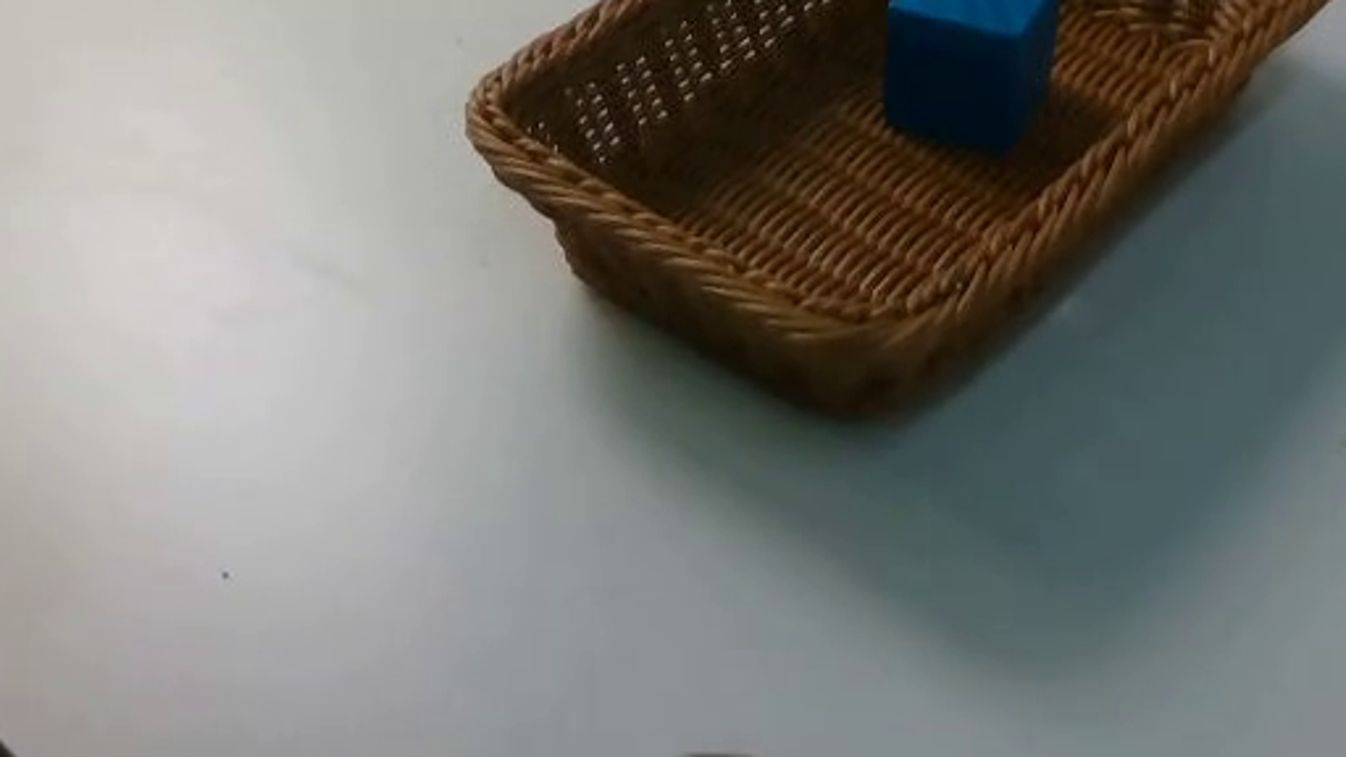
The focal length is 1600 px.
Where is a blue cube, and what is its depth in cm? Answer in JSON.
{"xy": [974, 17], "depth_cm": 56.9}
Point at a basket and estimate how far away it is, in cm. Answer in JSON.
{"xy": [711, 159], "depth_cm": 61.0}
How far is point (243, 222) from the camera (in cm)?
60.6
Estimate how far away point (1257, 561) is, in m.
0.480
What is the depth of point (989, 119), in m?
0.589
